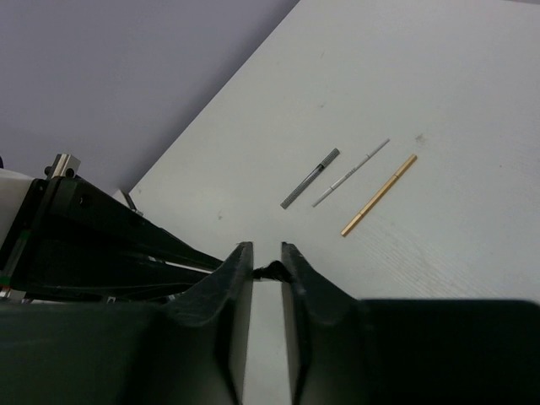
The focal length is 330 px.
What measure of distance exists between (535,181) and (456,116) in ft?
0.441

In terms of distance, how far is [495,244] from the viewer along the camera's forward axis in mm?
373

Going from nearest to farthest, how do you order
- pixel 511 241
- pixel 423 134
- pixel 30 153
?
1. pixel 511 241
2. pixel 423 134
3. pixel 30 153

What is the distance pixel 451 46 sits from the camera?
51.2cm

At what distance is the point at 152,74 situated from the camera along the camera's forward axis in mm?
713

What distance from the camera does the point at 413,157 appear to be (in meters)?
0.464

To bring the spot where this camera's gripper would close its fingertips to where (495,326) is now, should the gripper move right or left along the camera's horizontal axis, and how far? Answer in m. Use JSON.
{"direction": "right", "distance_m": 0.022}

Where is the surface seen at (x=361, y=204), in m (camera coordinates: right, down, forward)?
(0.136, 0.005, 0.479)

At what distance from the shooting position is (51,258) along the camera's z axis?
16.3cm

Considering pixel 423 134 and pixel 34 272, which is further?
pixel 423 134

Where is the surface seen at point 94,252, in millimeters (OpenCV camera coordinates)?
(-94, 28, 181)

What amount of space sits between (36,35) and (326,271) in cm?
62.8

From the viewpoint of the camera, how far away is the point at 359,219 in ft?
1.536

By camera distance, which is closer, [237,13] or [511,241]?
[511,241]

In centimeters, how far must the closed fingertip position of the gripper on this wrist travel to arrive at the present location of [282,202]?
40.1

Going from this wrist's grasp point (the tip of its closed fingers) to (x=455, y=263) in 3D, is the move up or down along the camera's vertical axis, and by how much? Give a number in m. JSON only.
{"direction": "down", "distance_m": 0.052}

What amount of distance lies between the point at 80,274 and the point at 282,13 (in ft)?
2.663

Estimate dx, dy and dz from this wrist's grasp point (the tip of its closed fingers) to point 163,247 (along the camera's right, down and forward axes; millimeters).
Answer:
(-65, 8, 59)

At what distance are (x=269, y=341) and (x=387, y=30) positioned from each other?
0.563 m

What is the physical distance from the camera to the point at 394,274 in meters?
0.415

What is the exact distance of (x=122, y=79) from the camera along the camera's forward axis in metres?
0.686

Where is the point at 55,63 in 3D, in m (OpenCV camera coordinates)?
(-0.392, -0.255, 0.608)

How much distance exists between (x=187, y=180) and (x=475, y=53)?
0.553 meters

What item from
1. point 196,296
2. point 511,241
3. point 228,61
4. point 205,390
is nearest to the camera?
point 205,390

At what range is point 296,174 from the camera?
563 mm

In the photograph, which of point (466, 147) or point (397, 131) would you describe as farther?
point (397, 131)

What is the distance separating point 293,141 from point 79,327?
0.582 m
